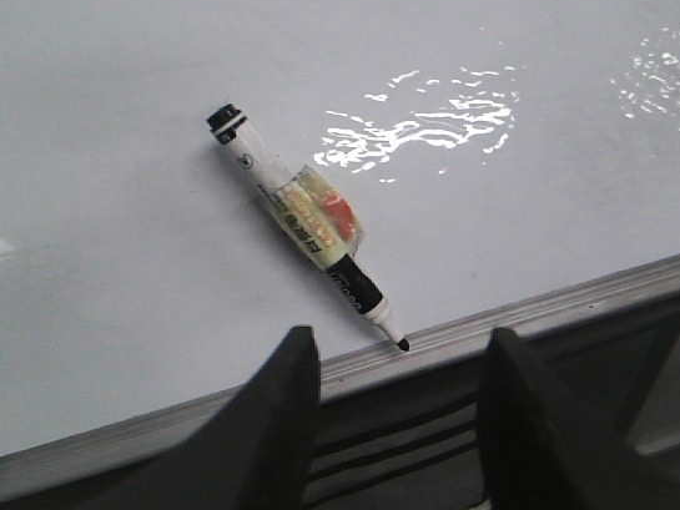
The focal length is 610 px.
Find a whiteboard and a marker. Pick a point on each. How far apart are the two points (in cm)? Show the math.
Whiteboard: at (544, 107), depth: about 30.1 cm
Marker: at (295, 211), depth: about 25.5 cm
Gap in the image plane: about 12.4 cm
Depth gap = 30.1 - 25.5 = 4.6 cm
Total distance = sqrt(gap in the image plane^2 + depth gap^2) = sqrt(12.4^2 + 4.6^2) = 13.2 cm
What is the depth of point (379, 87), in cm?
28.3
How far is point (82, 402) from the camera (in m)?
0.272
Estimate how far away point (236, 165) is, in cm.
27.4
